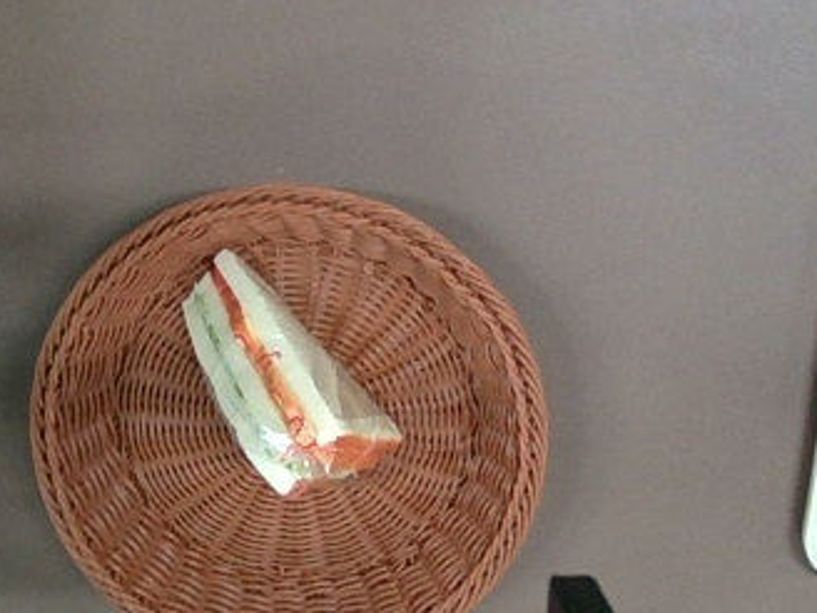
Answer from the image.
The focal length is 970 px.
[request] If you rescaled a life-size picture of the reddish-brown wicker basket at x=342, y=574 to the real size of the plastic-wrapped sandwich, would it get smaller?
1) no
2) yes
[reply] 2
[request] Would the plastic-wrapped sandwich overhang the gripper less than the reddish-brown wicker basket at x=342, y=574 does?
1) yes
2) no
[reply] 1
